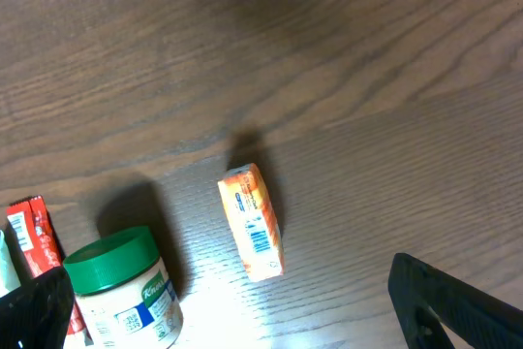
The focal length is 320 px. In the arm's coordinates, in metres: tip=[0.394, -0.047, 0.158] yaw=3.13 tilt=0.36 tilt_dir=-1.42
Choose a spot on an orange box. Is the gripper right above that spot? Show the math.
Orange box: pixel (246, 200)
Where the gripper would land: (234, 213)
Gap right in the image ≈ 0.008 m
Gap up in the image ≈ 0.009 m
Image right, in the arm's axes = (cos(yaw), sin(yaw)) = (cos(3.13), sin(3.13)) = (-1.000, 0.012)
Image up, in the arm's axes = (-sin(yaw), cos(yaw)) = (-0.012, -1.000)
Move = gap right × image right + gap up × image up = 0.008 × (-1.000, 0.012) + 0.009 × (-0.012, -1.000) = (-0.008, -0.009) m
Goal = tip + move = (0.394, -0.047) + (-0.008, -0.009) = (0.386, -0.056) m
Distance to move = √((-0.008)² + (-0.009)²) = 0.012 m
Lined up (within 0.02 m)? 0.012 < 0.02, so yes
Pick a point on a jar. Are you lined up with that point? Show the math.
Jar: pixel (127, 300)
Where the gripper would land: (234, 213)
Gap right in the image ≈ -0.071 m
Gap up in the image ≈ -0.058 m
Image right, in the arm's axes = (cos(yaw), sin(yaw)) = (cos(3.13), sin(3.13)) = (-1.000, 0.012)
Image up, in the arm's axes = (-sin(yaw), cos(yaw)) = (-0.012, -1.000)
Move = gap right × image right + gap up × image up = -0.071 × (-1.000, 0.012) + (-0.058) × (-0.012, -1.000) = (0.072, 0.057) m
Goal = tip + move = (0.394, -0.047) + (0.072, 0.057) = (0.466, 0.010) m
Distance to move = √(0.072² + 0.057²) = 0.092 m
Lined up (within 0.02 m)? 0.092 ≥ 0.02, so no
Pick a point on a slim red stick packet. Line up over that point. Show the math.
Slim red stick packet: pixel (28, 218)
Where the gripper would land: (234, 213)
Gap right in the image ≈ -0.178 m
Gap up in the image ≈ -0.017 m
Image right, in the arm's axes = (cos(yaw), sin(yaw)) = (cos(3.13), sin(3.13)) = (-1.000, 0.012)
Image up, in the arm's axes = (-sin(yaw), cos(yaw)) = (-0.012, -1.000)
Move = gap right × image right + gap up × image up = -0.178 × (-1.000, 0.012) + (-0.017) × (-0.012, -1.000) = (0.178, 0.015) m
Goal = tip + move = (0.394, -0.047) + (0.178, 0.015) = (0.572, -0.032) m
Distance to move = √(0.178² + 0.015²) = 0.179 m
Already lined up (within 0.02 m)? 0.179 ≥ 0.02, so no
